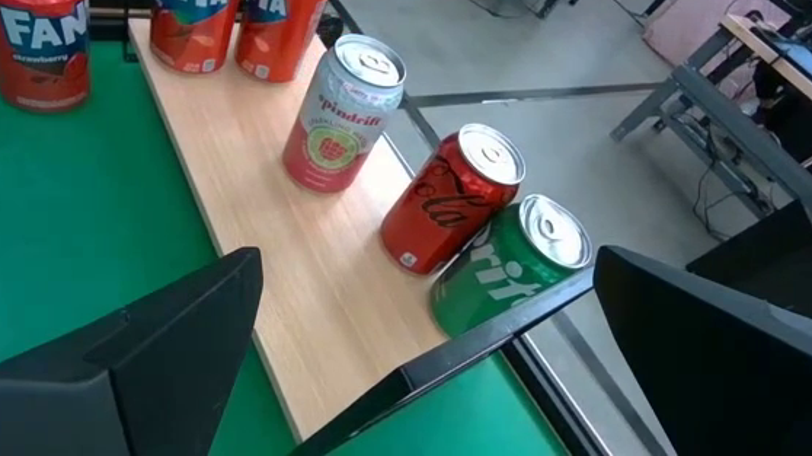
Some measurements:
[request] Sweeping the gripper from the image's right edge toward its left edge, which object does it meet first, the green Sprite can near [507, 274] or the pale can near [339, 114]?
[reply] the green Sprite can
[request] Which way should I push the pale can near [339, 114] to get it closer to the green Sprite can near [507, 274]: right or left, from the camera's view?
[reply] right
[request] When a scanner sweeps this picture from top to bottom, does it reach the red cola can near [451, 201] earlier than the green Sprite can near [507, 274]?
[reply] yes
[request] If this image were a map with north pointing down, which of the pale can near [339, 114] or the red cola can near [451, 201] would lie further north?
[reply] the red cola can
